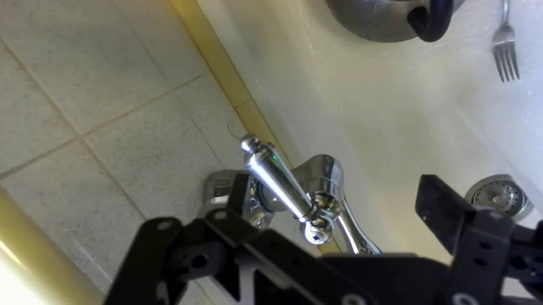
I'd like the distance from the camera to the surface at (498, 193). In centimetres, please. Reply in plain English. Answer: 54.5 cm.
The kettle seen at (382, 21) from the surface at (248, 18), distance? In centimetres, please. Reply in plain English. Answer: ~16.6 cm
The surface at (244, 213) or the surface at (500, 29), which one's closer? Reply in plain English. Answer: Going with the surface at (244, 213).
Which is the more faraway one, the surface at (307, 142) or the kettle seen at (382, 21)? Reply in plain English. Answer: It would be the surface at (307, 142).
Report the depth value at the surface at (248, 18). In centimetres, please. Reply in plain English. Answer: Roughly 40.4 cm from the viewpoint.
